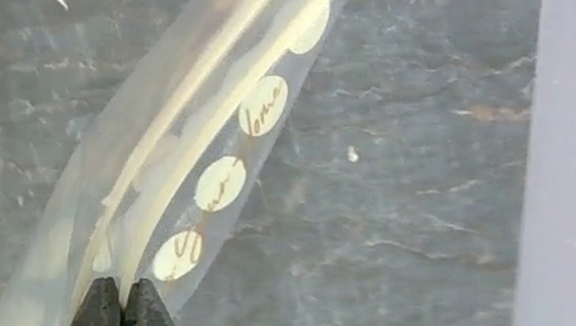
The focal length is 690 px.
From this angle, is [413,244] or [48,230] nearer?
[48,230]

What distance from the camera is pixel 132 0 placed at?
0.389 meters

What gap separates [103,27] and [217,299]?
16.8 cm

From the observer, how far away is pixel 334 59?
45.9 cm

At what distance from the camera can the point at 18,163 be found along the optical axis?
13.46 inches

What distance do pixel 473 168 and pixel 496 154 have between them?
2.3cm

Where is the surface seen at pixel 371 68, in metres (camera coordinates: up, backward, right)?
(0.060, -0.474, 0.050)

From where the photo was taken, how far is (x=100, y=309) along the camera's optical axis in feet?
0.381

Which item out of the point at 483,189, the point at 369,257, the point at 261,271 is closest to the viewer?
the point at 261,271

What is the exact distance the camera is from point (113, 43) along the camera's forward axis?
0.380 metres

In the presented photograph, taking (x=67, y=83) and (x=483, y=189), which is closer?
(x=67, y=83)

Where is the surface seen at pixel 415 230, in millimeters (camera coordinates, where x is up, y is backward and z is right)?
(-45, -477, 80)

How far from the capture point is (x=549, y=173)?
21.47 inches

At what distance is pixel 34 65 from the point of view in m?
0.353

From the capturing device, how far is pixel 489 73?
528 millimetres

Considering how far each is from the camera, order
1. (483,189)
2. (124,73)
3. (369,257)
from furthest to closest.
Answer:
1. (483,189)
2. (369,257)
3. (124,73)

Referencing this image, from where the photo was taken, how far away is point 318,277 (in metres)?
0.432

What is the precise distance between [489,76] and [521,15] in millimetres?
58

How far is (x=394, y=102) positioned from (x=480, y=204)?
96 mm

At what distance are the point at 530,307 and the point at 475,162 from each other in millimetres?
111

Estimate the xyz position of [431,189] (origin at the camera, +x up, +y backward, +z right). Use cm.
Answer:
(-1.9, -48.8, 9.2)

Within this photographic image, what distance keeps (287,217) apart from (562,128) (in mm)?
238

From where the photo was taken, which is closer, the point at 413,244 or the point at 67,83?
the point at 67,83
